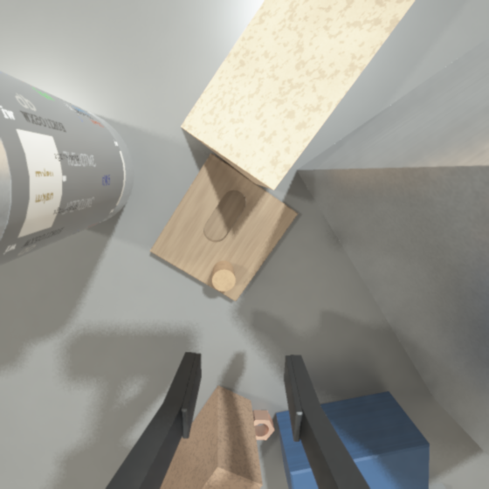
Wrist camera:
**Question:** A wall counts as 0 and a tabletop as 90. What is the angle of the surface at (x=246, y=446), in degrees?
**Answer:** 0°

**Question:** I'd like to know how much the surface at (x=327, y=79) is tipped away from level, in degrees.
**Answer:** 49°

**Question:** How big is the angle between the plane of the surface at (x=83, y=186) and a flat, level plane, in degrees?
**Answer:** 90°

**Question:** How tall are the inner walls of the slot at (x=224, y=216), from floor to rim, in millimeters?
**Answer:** 5 millimeters

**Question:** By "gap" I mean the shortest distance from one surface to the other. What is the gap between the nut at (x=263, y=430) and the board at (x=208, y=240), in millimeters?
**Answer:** 85 millimeters

